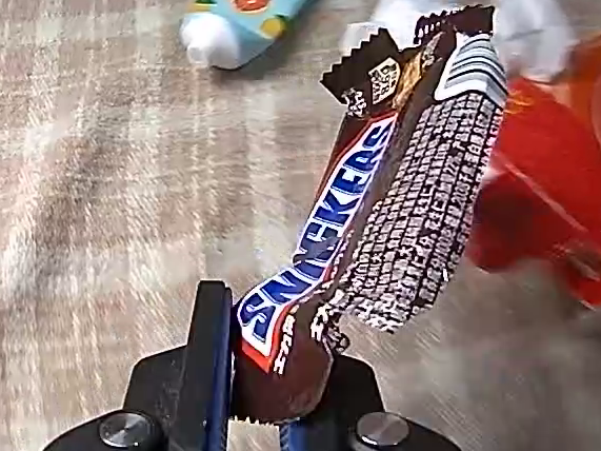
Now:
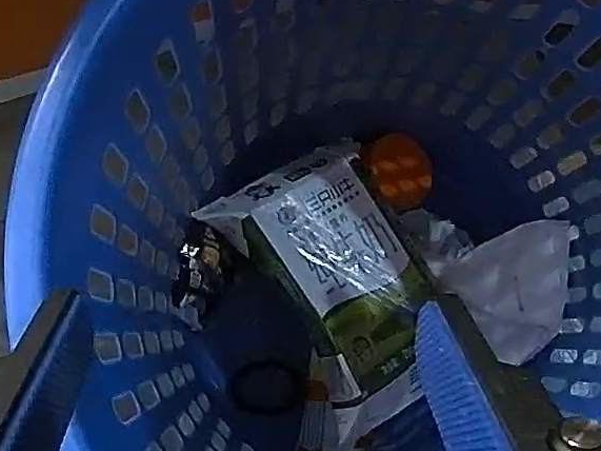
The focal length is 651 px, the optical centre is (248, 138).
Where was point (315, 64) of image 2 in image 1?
out of view
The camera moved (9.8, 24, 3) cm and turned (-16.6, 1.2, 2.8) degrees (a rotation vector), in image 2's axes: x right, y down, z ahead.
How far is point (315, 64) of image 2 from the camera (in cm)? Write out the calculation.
Match in image 1: out of view, so can't triangulate
Depth ~ 30.0 cm
